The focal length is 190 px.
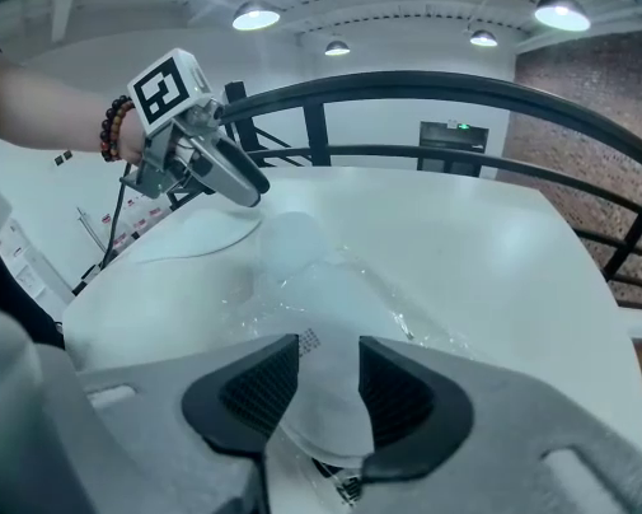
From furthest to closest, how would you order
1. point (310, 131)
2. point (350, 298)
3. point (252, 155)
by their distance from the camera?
point (252, 155)
point (310, 131)
point (350, 298)

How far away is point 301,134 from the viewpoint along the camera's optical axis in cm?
437.4

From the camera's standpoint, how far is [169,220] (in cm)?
36.4

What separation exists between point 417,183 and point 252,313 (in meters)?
0.341

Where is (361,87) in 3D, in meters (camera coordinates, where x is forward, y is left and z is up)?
(0.412, -0.111, 0.473)

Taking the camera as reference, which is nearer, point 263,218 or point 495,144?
point 263,218

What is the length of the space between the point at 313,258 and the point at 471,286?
0.556 ft

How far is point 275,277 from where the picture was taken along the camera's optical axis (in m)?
0.206

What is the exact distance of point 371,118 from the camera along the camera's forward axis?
4158mm

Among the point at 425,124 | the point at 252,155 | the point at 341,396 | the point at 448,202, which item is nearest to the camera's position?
the point at 341,396

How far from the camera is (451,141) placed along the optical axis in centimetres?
397.3

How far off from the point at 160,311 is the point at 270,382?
194 millimetres

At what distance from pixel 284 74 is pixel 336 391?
535.4 centimetres

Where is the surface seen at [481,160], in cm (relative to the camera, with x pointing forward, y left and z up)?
(42.1, -47.4, 27.6)

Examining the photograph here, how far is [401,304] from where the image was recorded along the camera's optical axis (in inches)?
6.36

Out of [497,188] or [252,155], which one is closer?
[497,188]

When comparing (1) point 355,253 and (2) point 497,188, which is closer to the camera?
(1) point 355,253

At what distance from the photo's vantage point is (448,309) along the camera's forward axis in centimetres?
14.9

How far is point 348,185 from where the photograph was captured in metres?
0.346

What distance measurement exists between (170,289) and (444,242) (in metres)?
0.347

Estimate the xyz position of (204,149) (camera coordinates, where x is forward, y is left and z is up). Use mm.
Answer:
(167, 125, 111)

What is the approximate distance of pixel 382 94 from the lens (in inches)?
16.16

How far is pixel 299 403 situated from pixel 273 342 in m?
0.055
